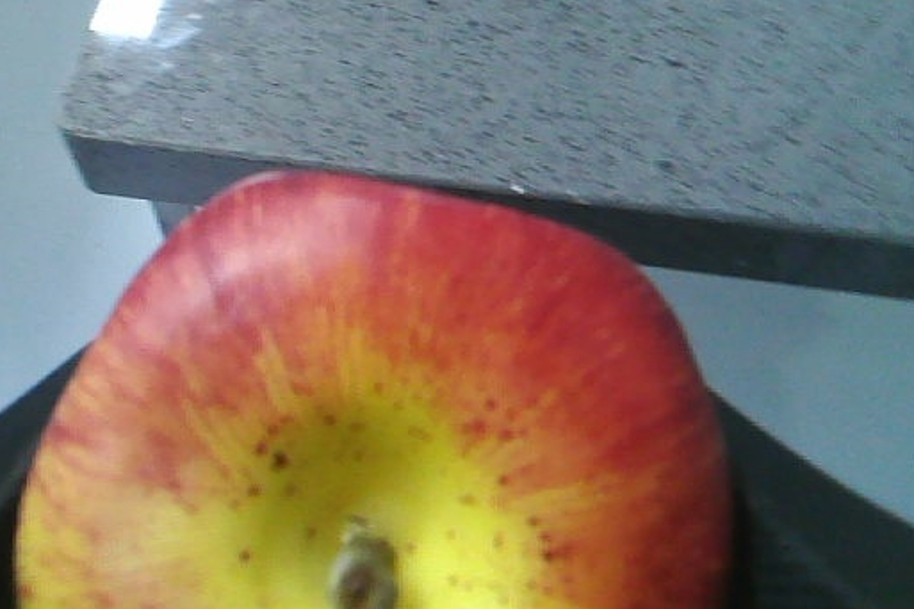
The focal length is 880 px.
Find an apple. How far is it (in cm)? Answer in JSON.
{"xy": [380, 428], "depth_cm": 8.0}
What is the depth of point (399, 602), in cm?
7.7
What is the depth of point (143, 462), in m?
0.08
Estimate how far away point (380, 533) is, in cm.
8.0
